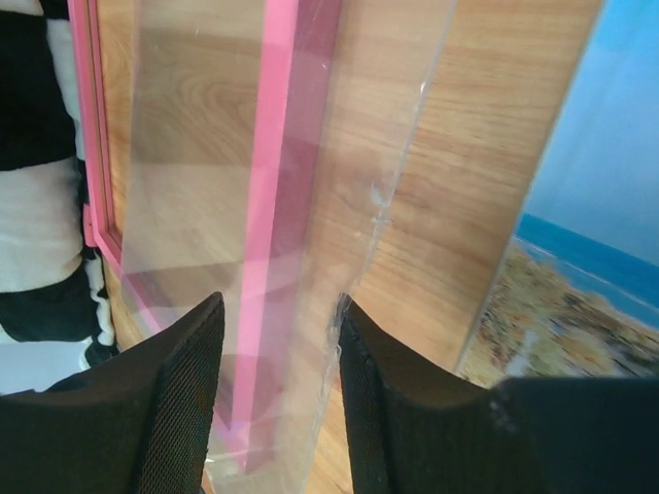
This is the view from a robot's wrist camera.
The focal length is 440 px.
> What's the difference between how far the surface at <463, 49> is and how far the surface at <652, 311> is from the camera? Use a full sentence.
The extra depth of the surface at <463, 49> over the surface at <652, 311> is 1.0in.
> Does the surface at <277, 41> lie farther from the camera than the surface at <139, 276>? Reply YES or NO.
NO
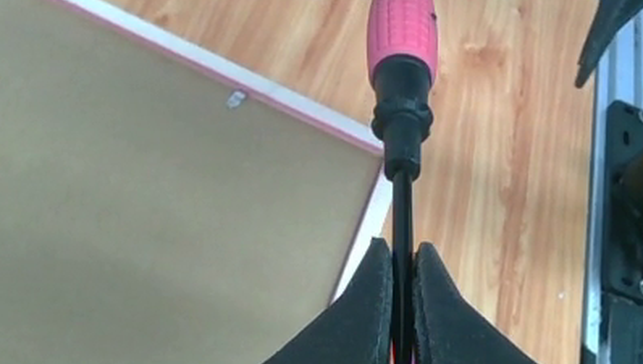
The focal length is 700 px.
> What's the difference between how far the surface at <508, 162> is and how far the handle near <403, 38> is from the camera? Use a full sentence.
The extra depth of the surface at <508, 162> over the handle near <403, 38> is 14.3in.
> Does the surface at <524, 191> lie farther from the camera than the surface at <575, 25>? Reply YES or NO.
NO
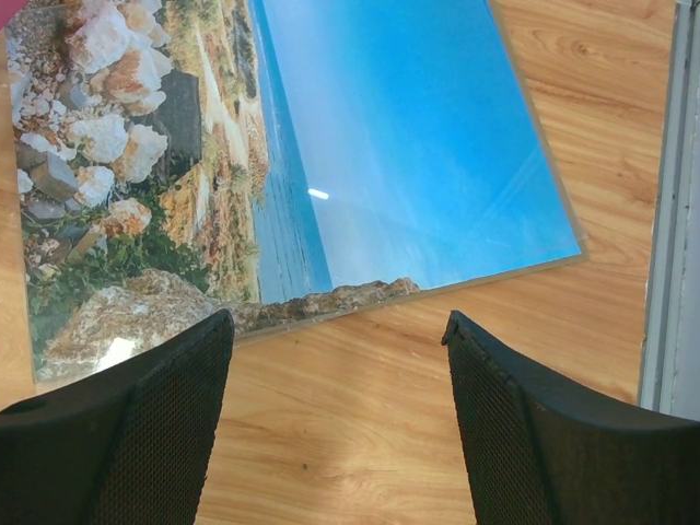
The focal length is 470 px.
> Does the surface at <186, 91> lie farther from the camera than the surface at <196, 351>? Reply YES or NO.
YES
